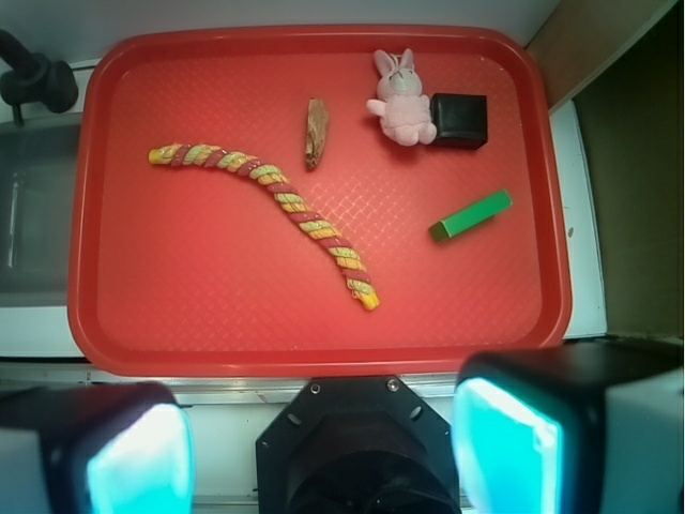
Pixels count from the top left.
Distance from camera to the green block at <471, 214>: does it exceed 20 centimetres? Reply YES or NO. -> YES
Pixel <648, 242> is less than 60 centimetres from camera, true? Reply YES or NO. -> YES
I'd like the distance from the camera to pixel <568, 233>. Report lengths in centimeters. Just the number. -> 30.4
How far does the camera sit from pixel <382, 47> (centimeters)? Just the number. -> 30.9
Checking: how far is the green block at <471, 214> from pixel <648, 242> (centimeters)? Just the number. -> 14.1
